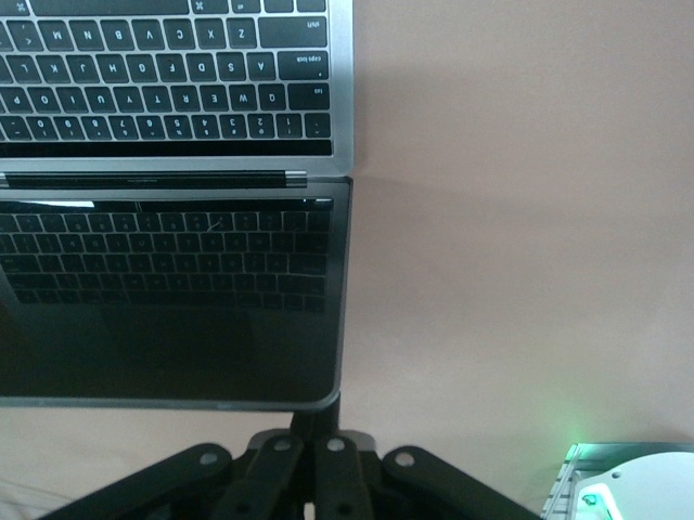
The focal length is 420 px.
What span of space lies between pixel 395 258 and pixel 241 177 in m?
0.135

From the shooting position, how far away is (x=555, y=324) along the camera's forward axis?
377 millimetres

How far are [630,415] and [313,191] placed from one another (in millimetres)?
416

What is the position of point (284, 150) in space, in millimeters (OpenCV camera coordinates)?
(-45, -77, 289)

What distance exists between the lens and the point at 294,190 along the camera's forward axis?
0.296 metres

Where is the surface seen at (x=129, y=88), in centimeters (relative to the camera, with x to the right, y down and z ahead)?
(-14.3, -11.3, 27.0)

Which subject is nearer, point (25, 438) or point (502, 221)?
point (502, 221)

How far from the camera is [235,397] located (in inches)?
5.27

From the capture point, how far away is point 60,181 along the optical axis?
0.308m

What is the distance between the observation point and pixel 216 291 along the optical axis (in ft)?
0.631

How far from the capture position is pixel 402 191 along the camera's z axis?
311 millimetres

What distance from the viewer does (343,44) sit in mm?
252

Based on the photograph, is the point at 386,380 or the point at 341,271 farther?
the point at 386,380

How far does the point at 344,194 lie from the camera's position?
28.3cm

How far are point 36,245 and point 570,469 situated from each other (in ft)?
1.878

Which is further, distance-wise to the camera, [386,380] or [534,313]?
[386,380]

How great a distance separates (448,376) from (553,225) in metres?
0.179

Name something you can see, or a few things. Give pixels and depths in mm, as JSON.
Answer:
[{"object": "keyboard", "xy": [174, 87], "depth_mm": 269}]
